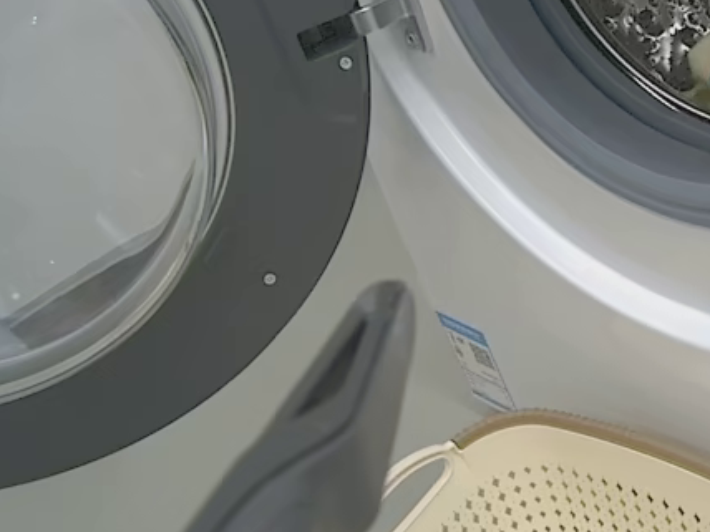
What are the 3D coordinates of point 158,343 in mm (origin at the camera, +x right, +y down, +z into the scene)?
(-109, 43, 501)

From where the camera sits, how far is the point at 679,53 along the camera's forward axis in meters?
0.549

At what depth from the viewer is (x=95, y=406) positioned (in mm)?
504

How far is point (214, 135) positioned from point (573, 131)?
0.191m

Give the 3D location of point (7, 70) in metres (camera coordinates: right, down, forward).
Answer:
(-0.154, -0.089, 0.401)

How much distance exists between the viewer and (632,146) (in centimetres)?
42.6

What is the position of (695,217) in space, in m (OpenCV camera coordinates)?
(0.171, -0.024, 0.393)

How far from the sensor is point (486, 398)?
0.701 m

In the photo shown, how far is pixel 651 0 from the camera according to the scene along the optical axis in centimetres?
60.2

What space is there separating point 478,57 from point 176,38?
0.522ft

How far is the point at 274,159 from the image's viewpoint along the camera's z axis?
1.584 feet

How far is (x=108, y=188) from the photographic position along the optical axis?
1.453 ft

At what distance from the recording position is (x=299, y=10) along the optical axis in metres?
0.454

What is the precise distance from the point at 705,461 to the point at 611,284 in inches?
4.60

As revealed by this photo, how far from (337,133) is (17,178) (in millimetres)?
165

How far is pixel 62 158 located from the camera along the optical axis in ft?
1.408

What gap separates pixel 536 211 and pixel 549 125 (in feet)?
0.224

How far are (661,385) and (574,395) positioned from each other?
9.6 centimetres
